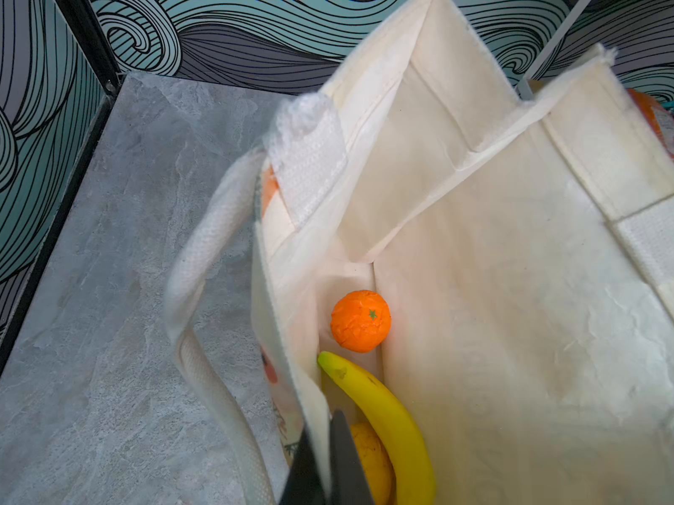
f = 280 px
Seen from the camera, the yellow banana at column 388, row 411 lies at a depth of 0.282 m.
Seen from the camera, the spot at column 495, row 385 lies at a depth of 0.251 m.
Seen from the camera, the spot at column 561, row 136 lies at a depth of 0.151 m.
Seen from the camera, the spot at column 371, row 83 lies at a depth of 0.123 m.
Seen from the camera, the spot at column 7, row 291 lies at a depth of 0.324 m.
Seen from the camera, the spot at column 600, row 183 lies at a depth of 0.152 m.
